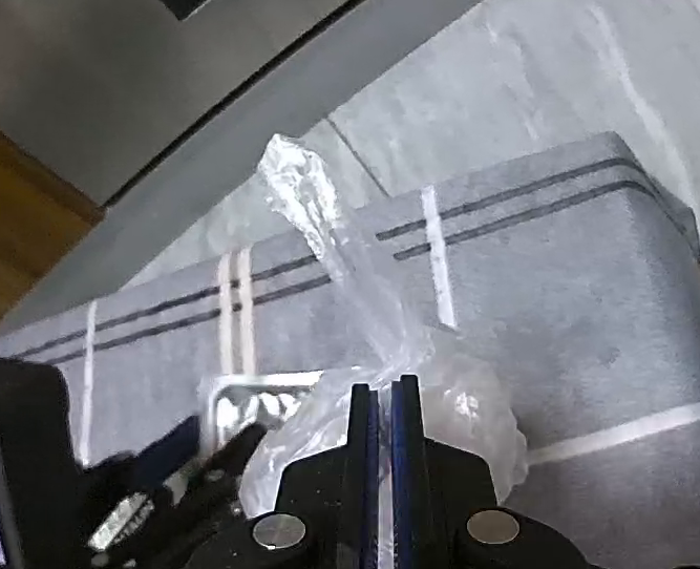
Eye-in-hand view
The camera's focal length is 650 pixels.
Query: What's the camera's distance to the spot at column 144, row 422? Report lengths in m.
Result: 0.367 m
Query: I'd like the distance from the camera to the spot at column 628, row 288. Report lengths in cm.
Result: 26.9 cm
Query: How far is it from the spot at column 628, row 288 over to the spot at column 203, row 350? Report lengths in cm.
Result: 23.3 cm
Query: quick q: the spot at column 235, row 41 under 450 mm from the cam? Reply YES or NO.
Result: NO
